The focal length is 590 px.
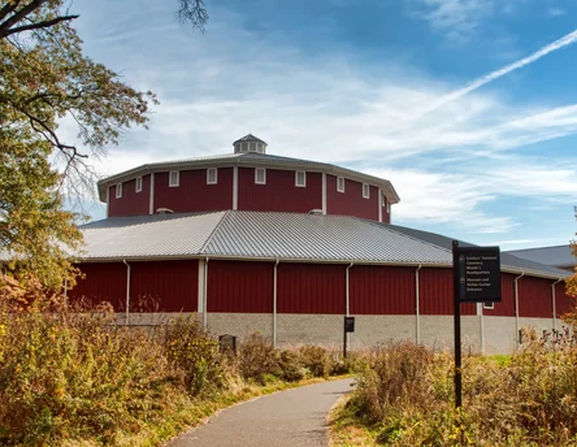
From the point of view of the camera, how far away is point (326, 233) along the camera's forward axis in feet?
96.6

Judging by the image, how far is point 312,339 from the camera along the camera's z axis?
25.2 meters

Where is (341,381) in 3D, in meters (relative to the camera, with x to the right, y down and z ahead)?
(1.62, 4.85, 18.07)

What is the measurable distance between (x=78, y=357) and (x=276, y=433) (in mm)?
3362

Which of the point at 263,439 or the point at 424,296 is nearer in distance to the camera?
the point at 263,439

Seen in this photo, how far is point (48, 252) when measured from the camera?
49.4 feet

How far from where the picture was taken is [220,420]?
421 inches

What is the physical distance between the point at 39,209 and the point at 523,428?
11947 millimetres

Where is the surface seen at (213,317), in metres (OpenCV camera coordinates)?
(-3.07, 3.88, 24.33)

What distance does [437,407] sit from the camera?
8281 mm

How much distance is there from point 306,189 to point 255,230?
18.7 feet

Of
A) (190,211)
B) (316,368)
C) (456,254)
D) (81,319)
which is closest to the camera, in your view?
(456,254)

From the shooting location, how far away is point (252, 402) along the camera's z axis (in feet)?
42.9

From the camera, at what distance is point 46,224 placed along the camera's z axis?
14527mm

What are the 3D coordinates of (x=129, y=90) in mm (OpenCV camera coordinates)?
(-4271, -3568, 16158)

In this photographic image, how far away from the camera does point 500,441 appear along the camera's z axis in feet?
21.7

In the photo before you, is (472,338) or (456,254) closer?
(456,254)

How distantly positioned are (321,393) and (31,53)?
1147 centimetres

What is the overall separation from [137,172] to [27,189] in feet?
67.9

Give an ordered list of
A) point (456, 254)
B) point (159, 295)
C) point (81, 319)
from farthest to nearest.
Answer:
1. point (159, 295)
2. point (81, 319)
3. point (456, 254)

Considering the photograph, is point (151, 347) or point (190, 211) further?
point (190, 211)

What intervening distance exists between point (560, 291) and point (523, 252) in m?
32.3

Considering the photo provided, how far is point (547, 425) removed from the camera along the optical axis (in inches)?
266
